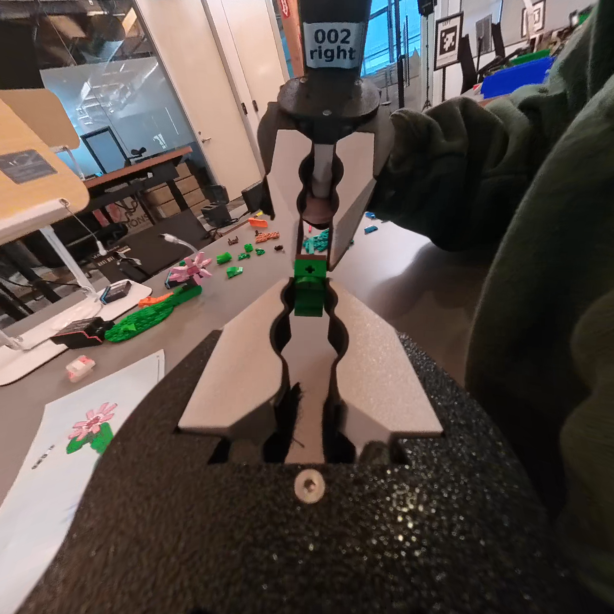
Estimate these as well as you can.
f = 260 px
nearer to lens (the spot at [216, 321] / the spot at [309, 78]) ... The spot at [309, 78].
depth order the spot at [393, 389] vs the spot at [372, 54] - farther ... The spot at [372, 54].
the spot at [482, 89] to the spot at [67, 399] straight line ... 88.1 inches.
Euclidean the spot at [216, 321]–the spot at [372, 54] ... 254.4 inches.
